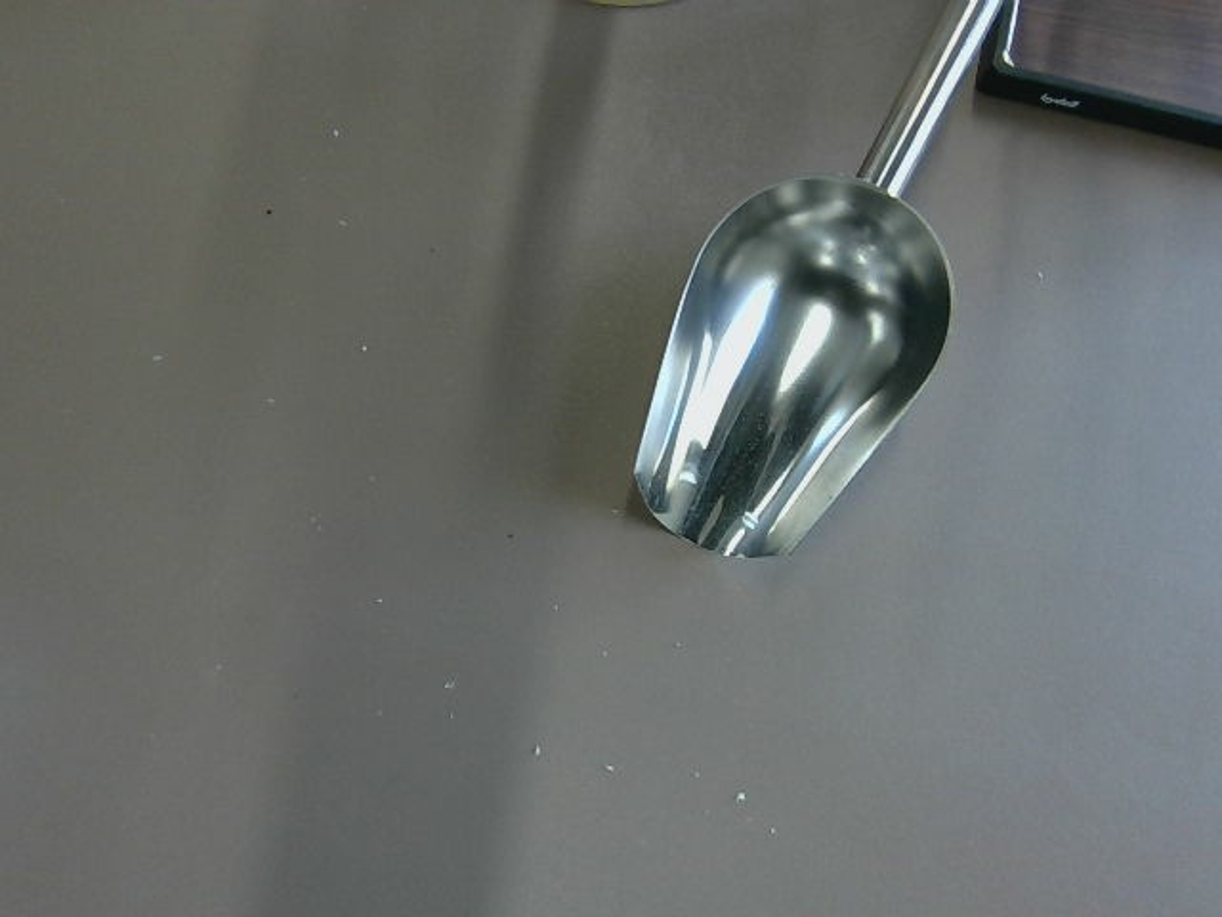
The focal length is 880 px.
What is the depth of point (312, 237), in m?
0.370
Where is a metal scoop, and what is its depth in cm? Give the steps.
Pixel: (812, 319)
Opposite edges: (717, 228), (949, 306)
Apparent size = √((949 - 717)² + (306 - 228)²) = 245 px
Real size ≈ 9.1 cm
Depth = focal length × real size / apparent size = 880 × 9.1 / 245 = 32.7 cm
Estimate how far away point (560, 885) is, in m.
0.343
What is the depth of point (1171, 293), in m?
0.374
